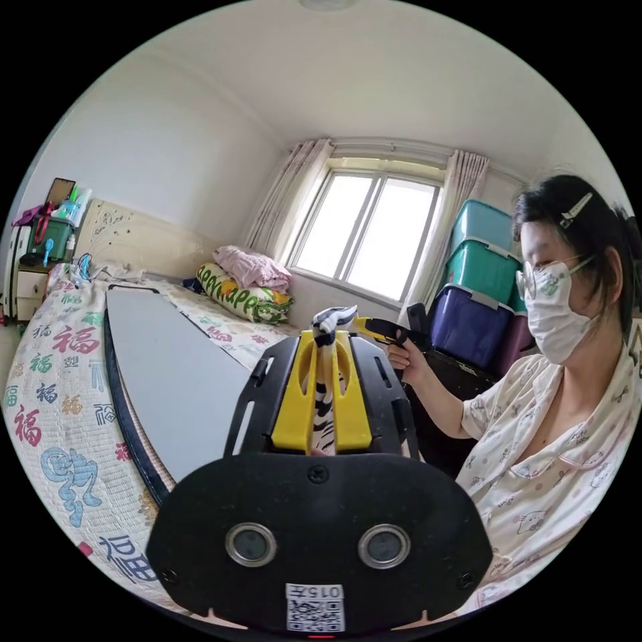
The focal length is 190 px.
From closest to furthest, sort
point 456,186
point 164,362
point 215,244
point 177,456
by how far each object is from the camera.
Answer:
1. point 177,456
2. point 164,362
3. point 456,186
4. point 215,244

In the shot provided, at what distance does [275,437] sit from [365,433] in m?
0.033

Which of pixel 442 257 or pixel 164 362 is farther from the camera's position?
pixel 442 257

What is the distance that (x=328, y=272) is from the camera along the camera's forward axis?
240.5cm

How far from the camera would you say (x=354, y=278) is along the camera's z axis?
222.6 cm

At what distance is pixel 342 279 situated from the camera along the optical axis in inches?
88.39

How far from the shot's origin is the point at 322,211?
2.472 m

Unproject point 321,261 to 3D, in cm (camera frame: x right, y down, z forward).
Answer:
(-3.8, -91.1, 246.5)

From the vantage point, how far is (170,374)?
518 millimetres

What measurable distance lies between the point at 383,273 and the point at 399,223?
0.674 meters

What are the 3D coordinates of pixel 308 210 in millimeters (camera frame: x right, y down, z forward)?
(-228, -1724, 2453)

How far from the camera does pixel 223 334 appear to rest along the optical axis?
3.664 feet

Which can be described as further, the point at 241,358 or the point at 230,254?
the point at 230,254

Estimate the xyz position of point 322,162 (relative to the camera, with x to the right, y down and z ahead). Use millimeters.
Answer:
(-21, -2396, 2099)

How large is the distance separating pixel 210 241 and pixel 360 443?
303.6 cm

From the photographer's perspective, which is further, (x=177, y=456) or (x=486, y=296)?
(x=486, y=296)

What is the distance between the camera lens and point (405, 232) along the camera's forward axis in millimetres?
1946

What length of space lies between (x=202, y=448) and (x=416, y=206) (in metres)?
2.739

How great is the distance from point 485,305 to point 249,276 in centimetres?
190.4

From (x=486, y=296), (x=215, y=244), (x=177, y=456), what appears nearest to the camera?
(x=177, y=456)

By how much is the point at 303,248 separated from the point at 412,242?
150.2 centimetres

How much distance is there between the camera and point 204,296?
1.903 metres

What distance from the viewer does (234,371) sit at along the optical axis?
73.6 cm
